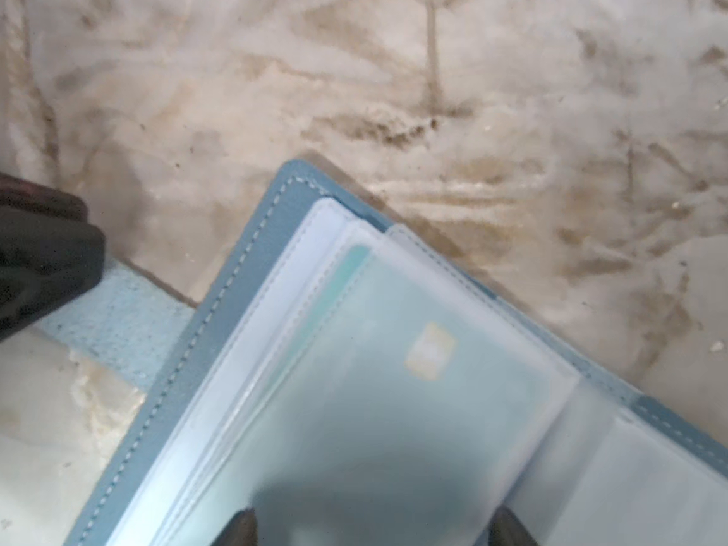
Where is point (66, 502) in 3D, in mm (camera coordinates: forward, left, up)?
(101, 71, -51)

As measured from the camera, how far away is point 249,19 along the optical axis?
4.10 inches

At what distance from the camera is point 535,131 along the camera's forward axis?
0.106m

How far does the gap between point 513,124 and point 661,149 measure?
0.128ft

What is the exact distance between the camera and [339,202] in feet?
0.334

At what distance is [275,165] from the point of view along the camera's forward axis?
104mm

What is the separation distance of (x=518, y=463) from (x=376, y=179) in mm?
72

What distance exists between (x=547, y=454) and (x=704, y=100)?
9.3cm

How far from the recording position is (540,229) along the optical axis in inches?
4.18

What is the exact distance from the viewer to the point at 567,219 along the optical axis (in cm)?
10.6

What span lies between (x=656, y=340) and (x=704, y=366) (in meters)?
0.015

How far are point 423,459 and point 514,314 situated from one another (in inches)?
1.56

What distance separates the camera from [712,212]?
10.8 centimetres

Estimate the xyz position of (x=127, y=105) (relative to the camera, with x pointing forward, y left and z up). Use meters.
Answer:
(0.103, 0.055, 0.036)

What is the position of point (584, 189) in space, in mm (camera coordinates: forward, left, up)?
(107, -56, 20)

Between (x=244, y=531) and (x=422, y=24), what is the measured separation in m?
0.114

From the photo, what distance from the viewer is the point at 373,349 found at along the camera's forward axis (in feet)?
0.319

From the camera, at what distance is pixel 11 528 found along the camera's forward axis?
0.101 m
